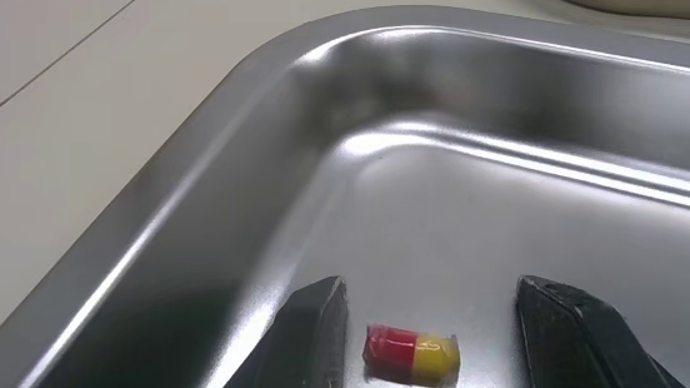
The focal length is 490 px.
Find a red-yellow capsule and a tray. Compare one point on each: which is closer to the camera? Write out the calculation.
Red-yellow capsule: at (399, 356), depth ≈ 9.1 cm
Tray: at (424, 155), depth ≈ 12.9 cm
Depths: 9.1 < 12.9
Closer: red-yellow capsule
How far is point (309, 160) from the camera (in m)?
0.126
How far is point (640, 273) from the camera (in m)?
0.106
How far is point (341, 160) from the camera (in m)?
0.129
